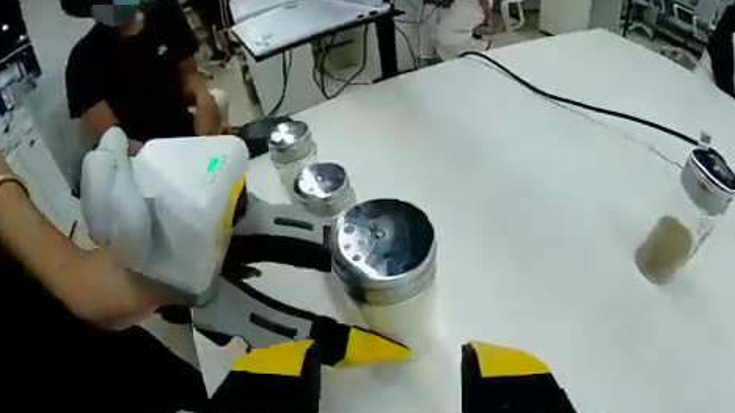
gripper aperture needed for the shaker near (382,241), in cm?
5 cm.
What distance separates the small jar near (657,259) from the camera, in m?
0.23 m.
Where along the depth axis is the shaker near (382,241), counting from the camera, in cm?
16 cm.
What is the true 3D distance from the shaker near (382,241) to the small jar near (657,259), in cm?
26 cm.
